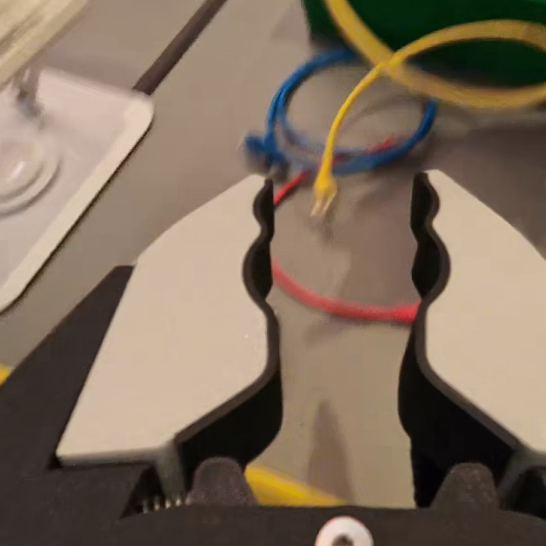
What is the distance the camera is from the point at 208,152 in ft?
1.390

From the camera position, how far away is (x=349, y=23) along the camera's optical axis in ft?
0.990

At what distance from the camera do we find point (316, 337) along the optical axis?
0.341m

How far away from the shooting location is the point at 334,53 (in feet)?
1.422

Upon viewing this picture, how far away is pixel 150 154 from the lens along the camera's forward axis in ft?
1.424

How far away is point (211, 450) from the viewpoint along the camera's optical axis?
72 mm

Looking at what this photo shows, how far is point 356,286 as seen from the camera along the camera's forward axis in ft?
1.145

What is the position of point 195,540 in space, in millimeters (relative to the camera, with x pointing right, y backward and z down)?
(-7, -56, 27)

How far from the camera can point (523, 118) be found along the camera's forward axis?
37.9cm

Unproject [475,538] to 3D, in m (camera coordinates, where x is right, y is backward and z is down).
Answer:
(0.022, -0.051, 0.027)

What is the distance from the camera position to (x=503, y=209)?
349mm
